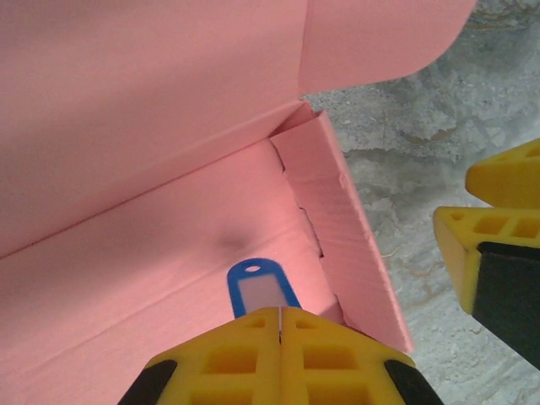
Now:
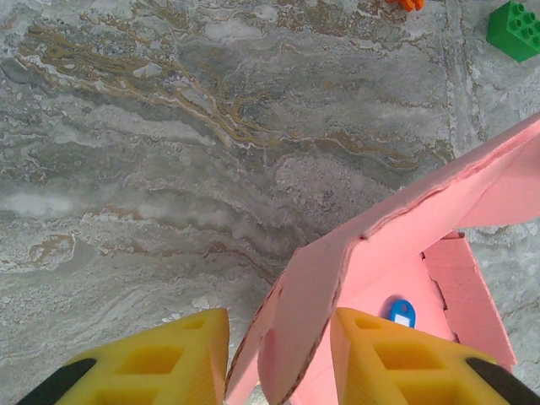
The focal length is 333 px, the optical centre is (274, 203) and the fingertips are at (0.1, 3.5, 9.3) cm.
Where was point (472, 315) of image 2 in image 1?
[352, 265]
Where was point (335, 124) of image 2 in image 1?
out of view
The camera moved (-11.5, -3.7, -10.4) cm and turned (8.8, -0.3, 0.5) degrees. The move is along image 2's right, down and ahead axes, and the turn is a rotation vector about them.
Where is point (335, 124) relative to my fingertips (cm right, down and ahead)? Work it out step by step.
Same point in image 1: out of view, so can't triangulate
Depth ≈ 24.2 cm
Right of the camera = (x - centre x) × depth / focal length = (335 - 274) × 24.2 / 333 = 4.4 cm
Down from the camera = (y - centre y) × depth / focal length = (124 - 203) × 24.2 / 333 = -5.7 cm
Offset = (right, down, depth) - fingertips = (4.4, -5.7, 24.2) - (0.1, 3.5, 9.3) = (4.3, -9.2, 14.9) cm
Between the fingers? no
